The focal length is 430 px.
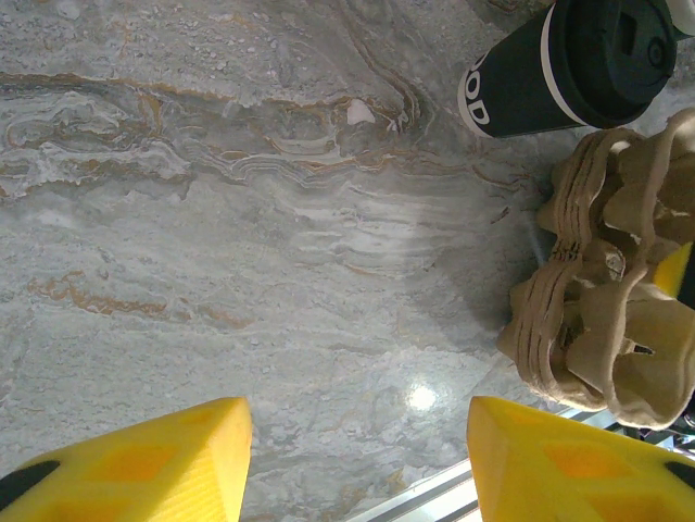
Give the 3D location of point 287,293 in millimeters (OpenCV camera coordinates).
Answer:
(-45, 21, 291)

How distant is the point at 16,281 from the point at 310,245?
0.17 metres

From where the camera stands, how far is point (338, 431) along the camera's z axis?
0.31m

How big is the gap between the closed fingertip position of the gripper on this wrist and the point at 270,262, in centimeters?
20.3

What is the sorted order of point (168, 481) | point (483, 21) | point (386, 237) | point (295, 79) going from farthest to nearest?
point (483, 21)
point (386, 237)
point (295, 79)
point (168, 481)

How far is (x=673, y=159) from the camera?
321 mm

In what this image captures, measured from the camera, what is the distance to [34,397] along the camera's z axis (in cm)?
23.6

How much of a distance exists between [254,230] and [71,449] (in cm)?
21.9

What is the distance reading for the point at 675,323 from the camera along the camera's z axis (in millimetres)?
301

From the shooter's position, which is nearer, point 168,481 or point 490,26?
point 168,481

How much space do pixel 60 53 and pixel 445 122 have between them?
25.5 cm

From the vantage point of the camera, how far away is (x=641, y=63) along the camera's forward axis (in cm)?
24.0

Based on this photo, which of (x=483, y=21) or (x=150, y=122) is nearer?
(x=150, y=122)

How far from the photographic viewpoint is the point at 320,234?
0.30 metres

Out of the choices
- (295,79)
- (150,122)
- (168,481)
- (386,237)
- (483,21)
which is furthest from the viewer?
(483,21)

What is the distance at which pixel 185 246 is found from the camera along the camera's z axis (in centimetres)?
26.3

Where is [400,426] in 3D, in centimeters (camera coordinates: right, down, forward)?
(3.7, 12.9, 33.3)

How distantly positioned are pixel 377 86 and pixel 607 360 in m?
0.24

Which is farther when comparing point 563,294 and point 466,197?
point 466,197

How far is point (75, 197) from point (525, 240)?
0.34 meters

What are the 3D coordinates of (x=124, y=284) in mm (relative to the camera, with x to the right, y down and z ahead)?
(-135, 13, 251)

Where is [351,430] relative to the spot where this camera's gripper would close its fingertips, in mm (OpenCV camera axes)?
(-2, 90, 223)

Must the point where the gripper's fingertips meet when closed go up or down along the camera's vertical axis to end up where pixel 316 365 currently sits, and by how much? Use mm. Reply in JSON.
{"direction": "down", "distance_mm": 39}

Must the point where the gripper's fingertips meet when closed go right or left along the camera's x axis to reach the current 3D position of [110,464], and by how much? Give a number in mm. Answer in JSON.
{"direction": "left", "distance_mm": 40}

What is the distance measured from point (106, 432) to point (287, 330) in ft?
0.40

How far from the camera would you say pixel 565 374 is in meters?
0.30

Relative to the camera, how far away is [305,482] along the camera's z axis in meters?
0.30
